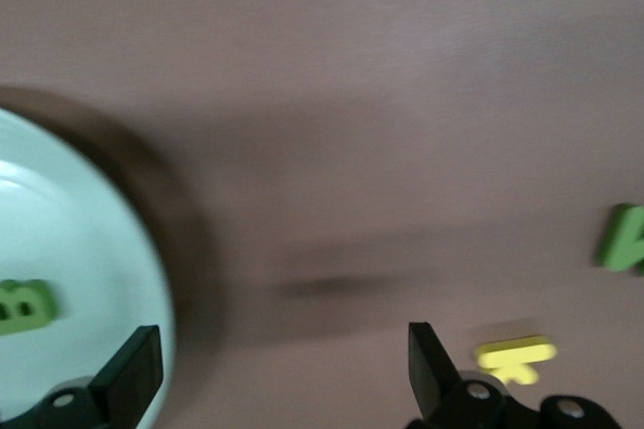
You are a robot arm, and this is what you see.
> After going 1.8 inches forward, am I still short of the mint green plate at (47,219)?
no
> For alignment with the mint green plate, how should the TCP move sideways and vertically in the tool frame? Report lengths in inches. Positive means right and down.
[-4.4, -1.4]
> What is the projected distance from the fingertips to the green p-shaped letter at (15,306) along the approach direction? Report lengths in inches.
1.2
